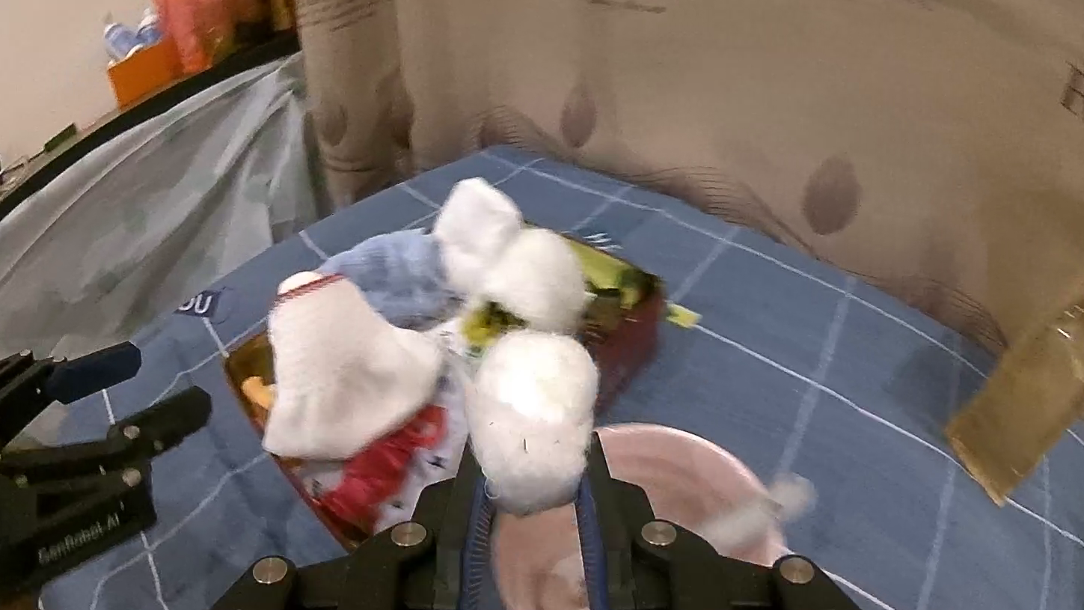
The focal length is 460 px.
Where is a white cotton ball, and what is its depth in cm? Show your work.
Position in the image: (529, 401)
Endpoints: (467, 415), (591, 431)
Apparent span = √((591 - 467)² + (431 - 415)²) = 125 px
Actual span ≈ 2.9 cm
Depth = focal length × actual span / apparent span = 460 × 2.9 / 125 = 10.7 cm
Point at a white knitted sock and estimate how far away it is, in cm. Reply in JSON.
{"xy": [350, 378], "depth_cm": 20.7}
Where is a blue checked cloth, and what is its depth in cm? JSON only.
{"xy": [803, 371], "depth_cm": 28.5}
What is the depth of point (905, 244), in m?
0.315
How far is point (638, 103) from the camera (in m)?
0.429
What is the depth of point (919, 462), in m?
0.218
